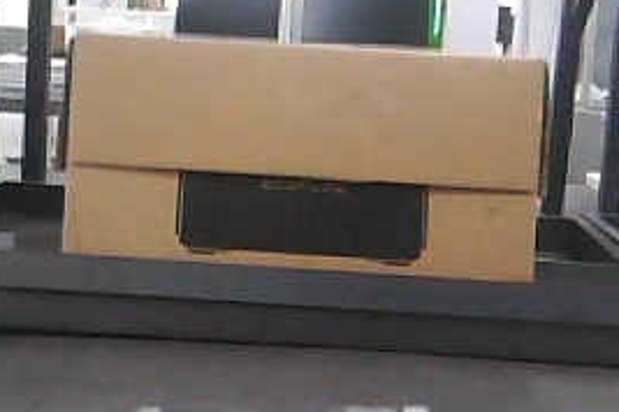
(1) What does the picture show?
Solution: A brown cardboard box with a black panel on its front sits on a dark surface, with a blurry indoor room behind it.
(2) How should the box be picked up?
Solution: Support it from both sides or underneath rather than pulling on the lid, which might come off.
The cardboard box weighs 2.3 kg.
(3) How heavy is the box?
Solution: The box weighs 2.3 kg.
(4) How far is the cardboard box @ (304, 151) from me, looking through this camera?
Solution: 1.105 metres
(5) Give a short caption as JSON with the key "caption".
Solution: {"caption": "A brown cardboard box on a dark surface indoors"}
